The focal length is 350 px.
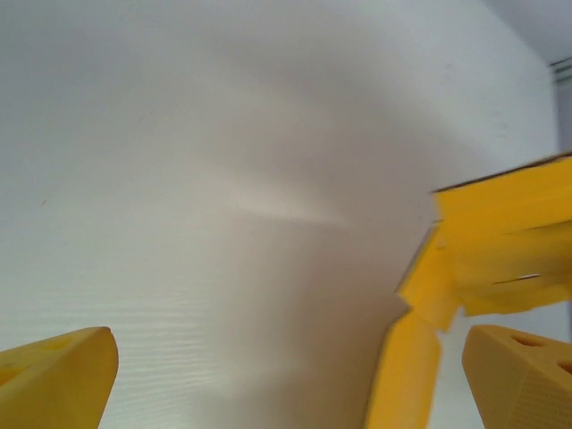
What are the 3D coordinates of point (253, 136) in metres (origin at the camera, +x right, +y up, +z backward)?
(-0.020, 0.052, -0.232)

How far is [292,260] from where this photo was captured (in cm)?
24.3

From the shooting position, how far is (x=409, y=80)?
35.1 cm

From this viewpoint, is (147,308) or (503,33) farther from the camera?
(503,33)

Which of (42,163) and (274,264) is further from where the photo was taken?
(274,264)

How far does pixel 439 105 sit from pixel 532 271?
0.235m

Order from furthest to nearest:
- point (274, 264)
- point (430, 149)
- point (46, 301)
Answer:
1. point (430, 149)
2. point (274, 264)
3. point (46, 301)

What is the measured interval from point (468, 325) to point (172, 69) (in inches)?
15.04

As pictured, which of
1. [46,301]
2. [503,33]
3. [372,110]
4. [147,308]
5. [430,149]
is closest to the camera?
[46,301]

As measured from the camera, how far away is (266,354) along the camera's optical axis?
22.4 centimetres

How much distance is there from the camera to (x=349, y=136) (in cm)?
29.0

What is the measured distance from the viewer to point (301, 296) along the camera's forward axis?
0.805 feet

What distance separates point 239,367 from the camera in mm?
212

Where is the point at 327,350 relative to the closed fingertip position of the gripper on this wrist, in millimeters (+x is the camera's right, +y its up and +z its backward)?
(30, -65, -162)

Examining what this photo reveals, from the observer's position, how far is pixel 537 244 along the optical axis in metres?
0.183

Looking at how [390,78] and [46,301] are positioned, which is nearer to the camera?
[46,301]

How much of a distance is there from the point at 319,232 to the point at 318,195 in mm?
28

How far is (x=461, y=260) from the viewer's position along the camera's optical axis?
20.7 centimetres

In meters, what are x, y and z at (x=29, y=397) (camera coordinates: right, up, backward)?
(-0.047, -0.034, -0.064)

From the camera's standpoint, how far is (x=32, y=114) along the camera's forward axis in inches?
6.27

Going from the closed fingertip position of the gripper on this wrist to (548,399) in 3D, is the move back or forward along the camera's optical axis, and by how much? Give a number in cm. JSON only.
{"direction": "back", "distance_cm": 2.8}

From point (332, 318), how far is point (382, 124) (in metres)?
0.177

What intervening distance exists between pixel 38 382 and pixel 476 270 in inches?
8.77

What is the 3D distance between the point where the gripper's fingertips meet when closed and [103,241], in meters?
0.123

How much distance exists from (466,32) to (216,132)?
395 mm

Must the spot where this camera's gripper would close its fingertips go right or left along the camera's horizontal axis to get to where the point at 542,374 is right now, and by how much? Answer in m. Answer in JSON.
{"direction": "right", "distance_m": 0.048}

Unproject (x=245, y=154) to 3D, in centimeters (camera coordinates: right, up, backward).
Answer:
(-2.4, 3.9, -22.7)
